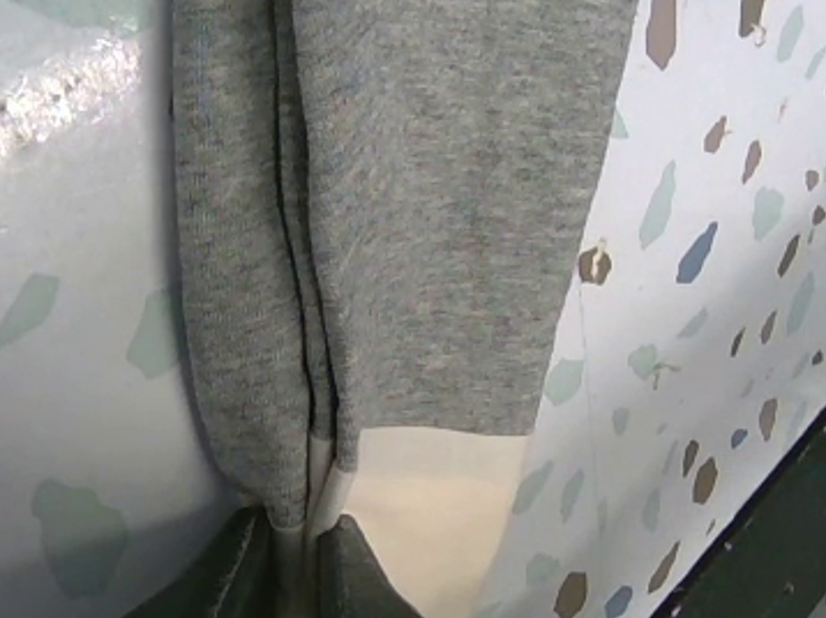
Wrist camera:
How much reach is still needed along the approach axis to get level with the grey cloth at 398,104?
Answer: About 0.033 m along the axis.
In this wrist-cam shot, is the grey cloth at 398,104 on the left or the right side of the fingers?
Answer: Right for the grey cloth at 398,104.
